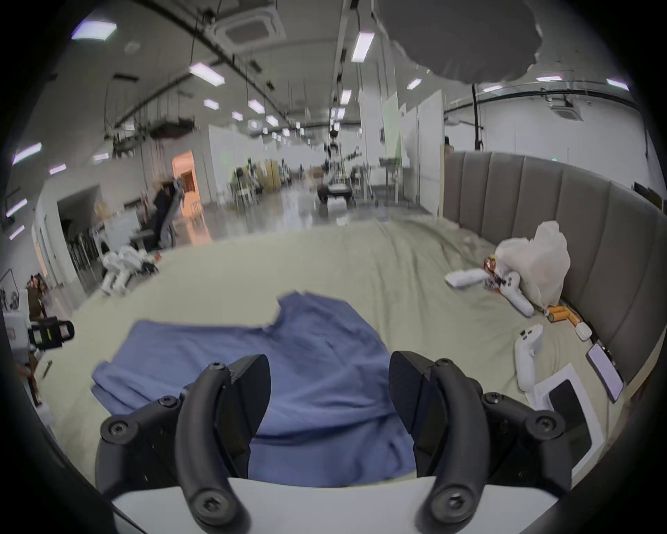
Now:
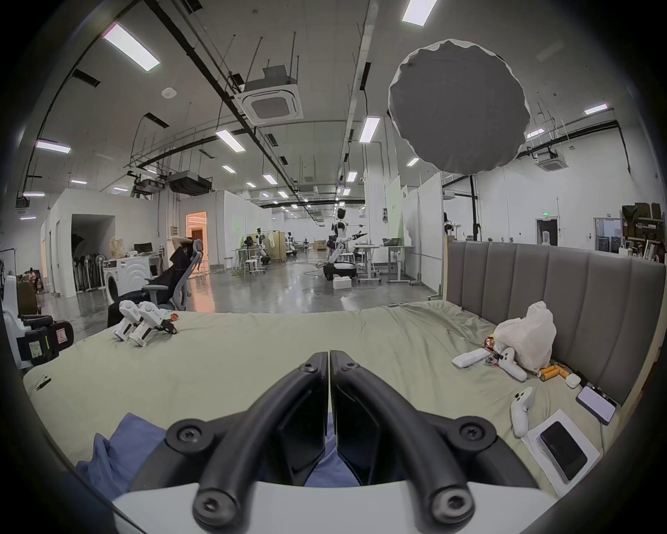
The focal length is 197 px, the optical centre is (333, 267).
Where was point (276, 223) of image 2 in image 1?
[268, 153]
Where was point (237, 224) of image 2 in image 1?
[226, 157]
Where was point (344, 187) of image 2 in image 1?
[338, 109]
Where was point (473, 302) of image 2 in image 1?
[472, 219]
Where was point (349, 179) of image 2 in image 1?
[343, 101]
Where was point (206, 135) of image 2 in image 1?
[180, 74]
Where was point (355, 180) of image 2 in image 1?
[350, 101]
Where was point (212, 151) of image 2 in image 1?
[189, 89]
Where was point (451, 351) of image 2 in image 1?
[444, 267]
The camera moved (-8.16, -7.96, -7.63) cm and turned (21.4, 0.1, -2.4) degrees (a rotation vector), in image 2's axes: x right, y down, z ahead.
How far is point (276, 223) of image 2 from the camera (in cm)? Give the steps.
In image 1: (268, 153)
Lens distortion: too large to triangulate
Depth ≈ 726.9 cm
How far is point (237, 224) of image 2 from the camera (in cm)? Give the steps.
In image 1: (226, 157)
Lens distortion: too large to triangulate
Depth ≈ 651.8 cm
